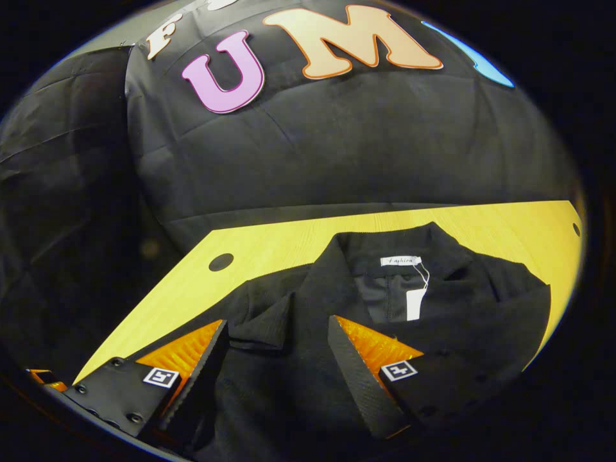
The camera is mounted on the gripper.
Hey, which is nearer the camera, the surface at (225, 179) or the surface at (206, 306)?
surface at (206, 306)
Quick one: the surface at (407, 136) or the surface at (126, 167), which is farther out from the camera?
surface at (126, 167)
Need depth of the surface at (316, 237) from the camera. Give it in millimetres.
339
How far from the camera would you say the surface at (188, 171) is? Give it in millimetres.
596
